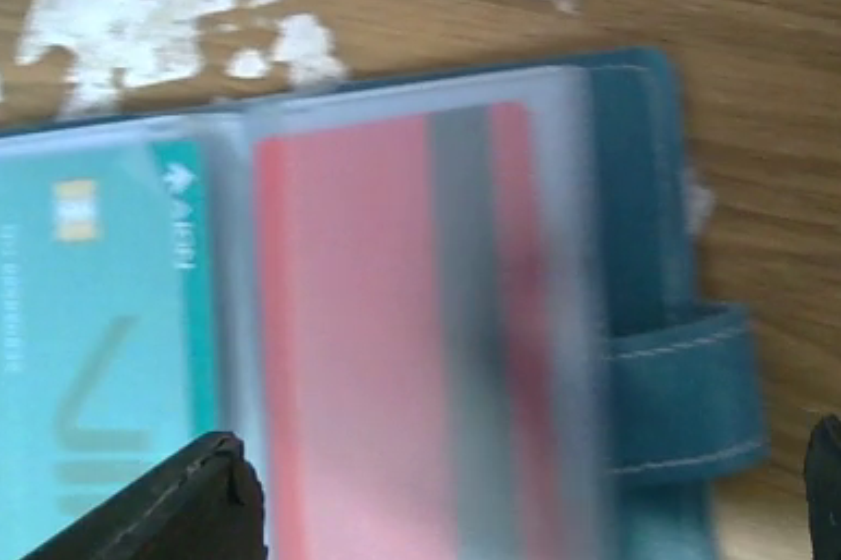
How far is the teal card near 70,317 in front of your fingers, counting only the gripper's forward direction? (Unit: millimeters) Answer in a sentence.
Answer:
The fingertips would draw even with the teal card near 70,317 after a forward move of 56 millimeters.
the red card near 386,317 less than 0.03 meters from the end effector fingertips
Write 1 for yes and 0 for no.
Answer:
0
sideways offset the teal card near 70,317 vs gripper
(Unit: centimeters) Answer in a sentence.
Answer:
Taken left-right from the claw, the teal card near 70,317 is located 8 centimeters left.
